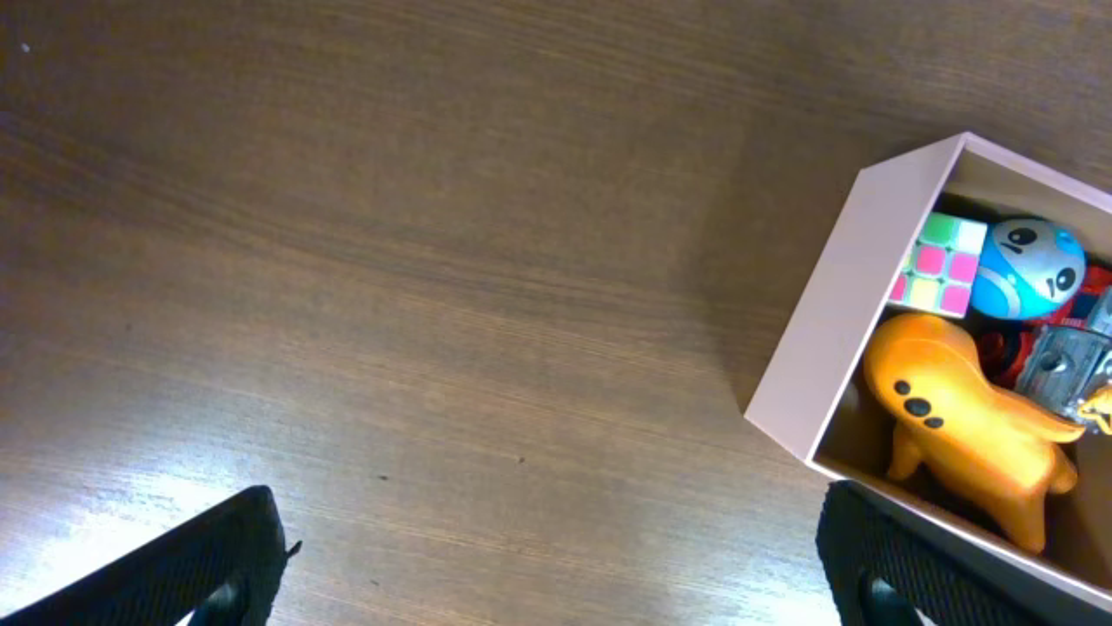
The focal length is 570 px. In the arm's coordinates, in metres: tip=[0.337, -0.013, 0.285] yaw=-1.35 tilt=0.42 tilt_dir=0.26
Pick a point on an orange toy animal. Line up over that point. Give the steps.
Orange toy animal: pixel (975, 432)
Spot straight below the gripper: (565, 348)
Gap right in the picture ≈ 0.238 m
Gap up in the picture ≈ -0.039 m
Picture right, in the arm's axes = (cos(yaw), sin(yaw)) = (cos(-1.35), sin(-1.35)) = (0.219, -0.976)
Picture up, in the arm's axes = (-sin(yaw), cos(yaw)) = (0.976, 0.219)
Move = gap right × picture right + gap up × picture up = 0.238 × (0.219, -0.976) + (-0.039) × (0.976, 0.219) = (0.014, -0.241) m
New position = tip + move = (0.337, -0.013) + (0.014, -0.241) = (0.351, -0.254) m
Length of the move = √(0.014² + (-0.241)²) = 0.241 m
Already lined up (within 0.02 m)? 0.241 ≥ 0.02, so no
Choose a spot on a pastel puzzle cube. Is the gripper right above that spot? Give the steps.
Pastel puzzle cube: pixel (932, 287)
Spot straight below the gripper: (565, 348)
Gap right in the picture ≈ 0.216 m
Gap up in the picture ≈ 0.045 m
Picture right, in the arm's axes = (cos(yaw), sin(yaw)) = (cos(-1.35), sin(-1.35)) = (0.219, -0.976)
Picture up, in the arm's axes = (-sin(yaw), cos(yaw)) = (0.976, 0.219)
Move = gap right × picture right + gap up × picture up = 0.216 × (0.219, -0.976) + 0.045 × (0.976, 0.219) = (0.091, -0.201) m
New position = tip + move = (0.337, -0.013) + (0.091, -0.201) = (0.428, -0.214) m
Length of the move = √(0.091² + (-0.201)²) = 0.221 m
Lined up (within 0.02 m)? 0.221 ≥ 0.02, so no
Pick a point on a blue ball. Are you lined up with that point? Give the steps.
Blue ball: pixel (1032, 254)
Spot straight below the gripper: (565, 348)
Gap right in the picture ≈ 0.271 m
Gap up in the picture ≈ 0.064 m
Picture right, in the arm's axes = (cos(yaw), sin(yaw)) = (cos(-1.35), sin(-1.35)) = (0.219, -0.976)
Picture up, in the arm's axes = (-sin(yaw), cos(yaw)) = (0.976, 0.219)
Move = gap right × picture right + gap up × picture up = 0.271 × (0.219, -0.976) + 0.064 × (0.976, 0.219) = (0.122, -0.250) m
New position = tip + move = (0.337, -0.013) + (0.122, -0.250) = (0.459, -0.263) m
Length of the move = √(0.122² + (-0.250)²) = 0.278 m
Lined up (within 0.02 m)? 0.278 ≥ 0.02, so no
